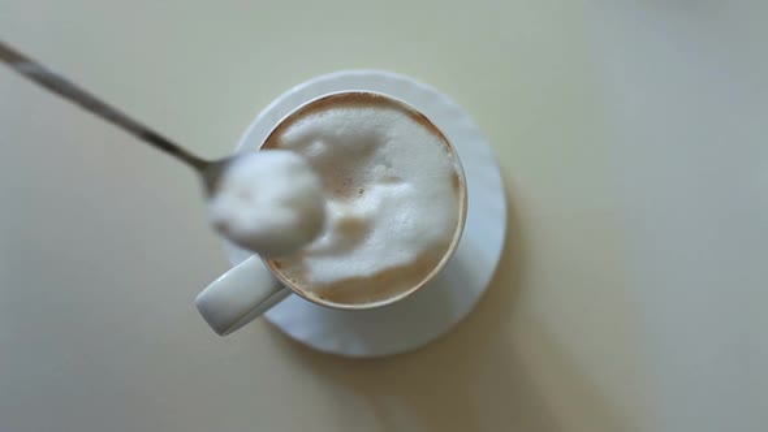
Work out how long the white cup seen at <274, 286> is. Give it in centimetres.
12.0
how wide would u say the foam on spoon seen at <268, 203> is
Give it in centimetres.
3.6
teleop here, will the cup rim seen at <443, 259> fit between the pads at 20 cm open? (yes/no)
Yes
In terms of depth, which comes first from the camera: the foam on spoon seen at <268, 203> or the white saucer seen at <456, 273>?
foam on spoon
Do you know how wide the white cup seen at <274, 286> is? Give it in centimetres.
7.7
